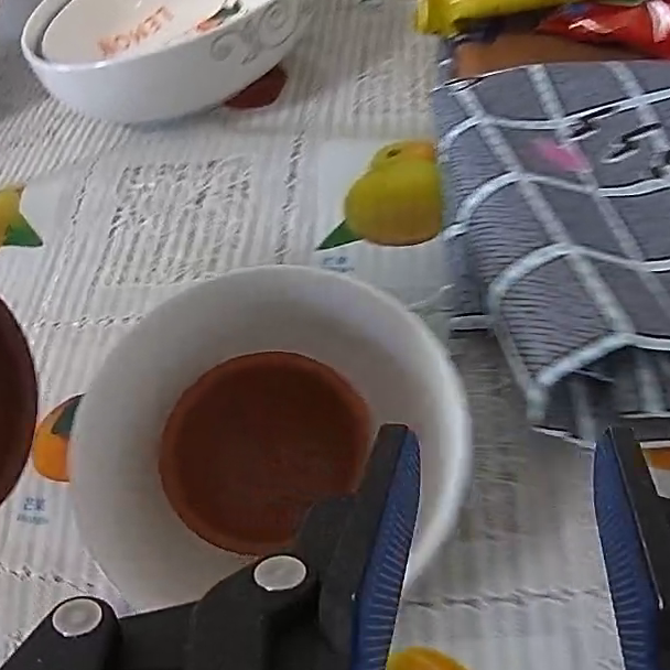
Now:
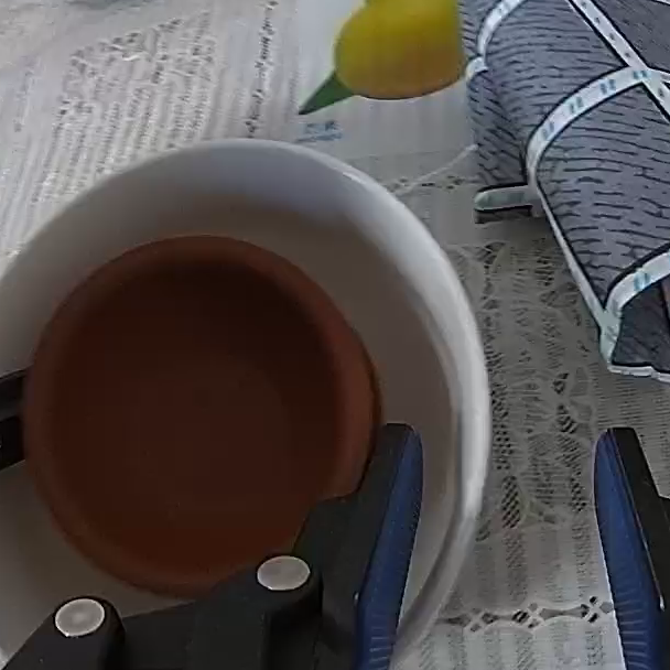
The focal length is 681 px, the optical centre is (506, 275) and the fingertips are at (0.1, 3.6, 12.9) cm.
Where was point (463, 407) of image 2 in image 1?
[445, 455]
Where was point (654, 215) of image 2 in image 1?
[567, 334]
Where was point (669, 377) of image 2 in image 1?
[577, 441]
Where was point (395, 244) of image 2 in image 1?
[408, 340]
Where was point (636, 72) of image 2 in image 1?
[563, 246]
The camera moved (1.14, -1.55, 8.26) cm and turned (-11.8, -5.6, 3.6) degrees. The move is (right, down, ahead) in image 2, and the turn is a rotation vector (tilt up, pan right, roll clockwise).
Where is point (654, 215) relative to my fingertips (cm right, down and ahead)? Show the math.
In image 1: (567, 334)
Lens distortion: small
Without the rotation = (567, 334) rotated by (11.8, 5.6, -3.6) degrees = (635, 187)
Parallax in y = 187 - 215 = -28 px
Pixels from centre = 187 - 275 = -88 px
Depth = (focal length * move down - pixels from centre * move ahead) / parallax = (681 * (-1.55) - (-88) * 8.26) / (-28) = (-1055.55 - (-726.88)) / (-28) = -328.67 / (-28) = 11.7 cm
Right of the camera = (x - centre x) * depth / focal length = (654 - 506) * 11.7 / 681 = 2.5 cm
Down from the camera = (y - centre y) * depth / focal length = (215 - 275) * 11.7 / 681 = -1.0 cm
Offset = (right, down, depth) - fingertips = (2.5, -1.0, 11.7) - (0.1, 3.6, 12.9) = (2.4, -4.6, -1.2) cm
Between the fingers? no
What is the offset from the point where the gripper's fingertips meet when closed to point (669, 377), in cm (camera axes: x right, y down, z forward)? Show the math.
In image 1: (577, 441)
Lens distortion: small
Without the rotation = (577, 441) rotated by (11.8, 5.6, -3.6) degrees = (648, 292)
Parallax in y = 292 - 377 = -85 px
Pixels from centre = 292 - 275 = 17 px
Depth = (focal length * move down - pixels from centre * move ahead) / parallax = (681 * (-1.55) - 17 * 8.26) / (-85) = (-1055.55 - 140.42) / (-85) = -1195.97 / (-85) = 14.1 cm
Right of the camera ~ 3.5 cm
Down from the camera ~ 2.2 cm
Offset = (right, down, depth) - fingertips = (3.5, 2.2, 14.1) - (0.1, 3.6, 12.9) = (3.4, -1.4, 1.2) cm
Between the fingers? no
